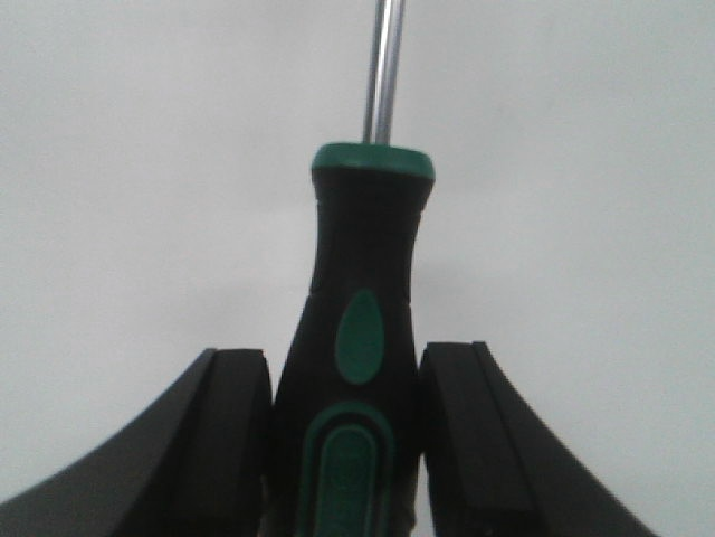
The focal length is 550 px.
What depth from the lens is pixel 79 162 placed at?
228mm

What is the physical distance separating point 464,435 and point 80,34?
226mm

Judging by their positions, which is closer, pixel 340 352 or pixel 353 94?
pixel 340 352

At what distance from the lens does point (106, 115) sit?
8.99 inches

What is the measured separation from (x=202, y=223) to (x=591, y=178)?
0.161 meters

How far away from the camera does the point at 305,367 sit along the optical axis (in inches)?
3.96

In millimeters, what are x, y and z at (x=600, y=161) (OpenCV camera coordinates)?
(104, -34, 229)

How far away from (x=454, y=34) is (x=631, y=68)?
72 mm

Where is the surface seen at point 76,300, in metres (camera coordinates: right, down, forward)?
(-0.111, 0.023, 0.228)

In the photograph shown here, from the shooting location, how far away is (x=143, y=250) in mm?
228

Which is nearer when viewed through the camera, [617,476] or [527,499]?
[527,499]

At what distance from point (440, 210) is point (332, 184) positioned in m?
0.131

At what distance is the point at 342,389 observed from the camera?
98 mm

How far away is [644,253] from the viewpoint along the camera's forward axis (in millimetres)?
225

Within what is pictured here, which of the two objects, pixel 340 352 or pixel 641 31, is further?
pixel 641 31

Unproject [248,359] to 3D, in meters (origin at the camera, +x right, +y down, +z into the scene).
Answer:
(-0.018, 0.021, 0.100)

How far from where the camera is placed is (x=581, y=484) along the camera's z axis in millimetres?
71

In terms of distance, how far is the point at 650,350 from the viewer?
226mm

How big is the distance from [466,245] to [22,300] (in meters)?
0.183

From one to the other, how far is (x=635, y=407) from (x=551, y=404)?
3.5 cm

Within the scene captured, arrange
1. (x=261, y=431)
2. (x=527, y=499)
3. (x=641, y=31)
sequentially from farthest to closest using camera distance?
1. (x=641, y=31)
2. (x=261, y=431)
3. (x=527, y=499)

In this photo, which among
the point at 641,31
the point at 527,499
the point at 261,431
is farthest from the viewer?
the point at 641,31

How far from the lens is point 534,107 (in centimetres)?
22.9
